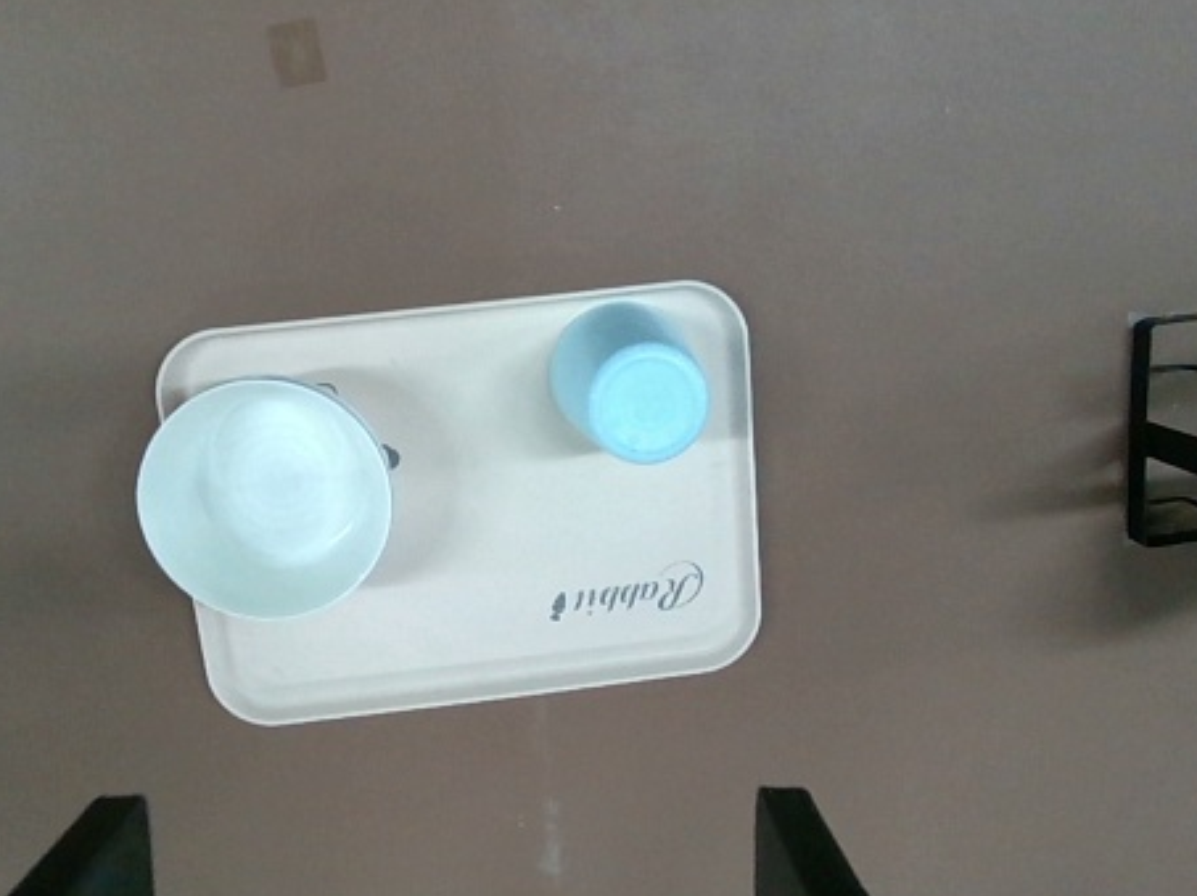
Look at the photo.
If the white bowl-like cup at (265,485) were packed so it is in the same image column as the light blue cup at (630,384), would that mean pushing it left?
No.
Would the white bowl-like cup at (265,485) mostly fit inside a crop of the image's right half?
No.
